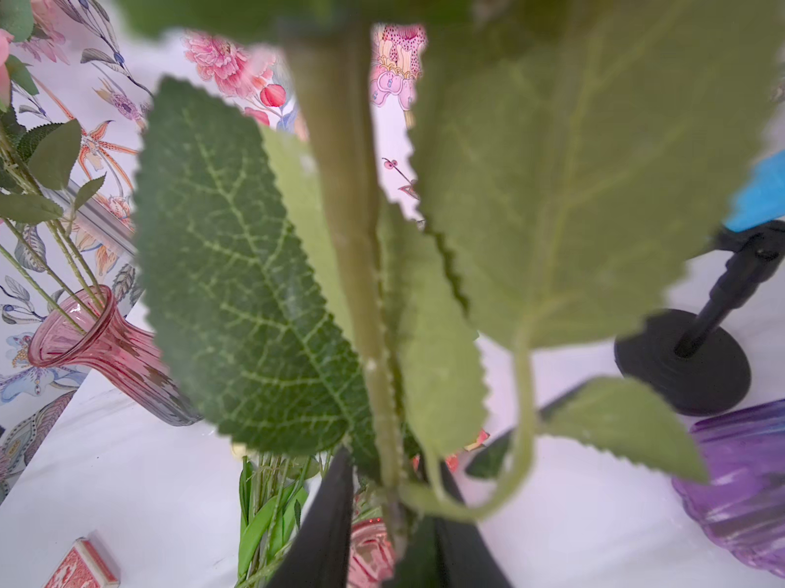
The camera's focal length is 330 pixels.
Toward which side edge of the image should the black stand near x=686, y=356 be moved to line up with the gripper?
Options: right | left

left

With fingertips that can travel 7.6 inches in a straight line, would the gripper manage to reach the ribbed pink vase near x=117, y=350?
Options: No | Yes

No

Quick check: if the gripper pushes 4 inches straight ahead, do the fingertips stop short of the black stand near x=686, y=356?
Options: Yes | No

Yes

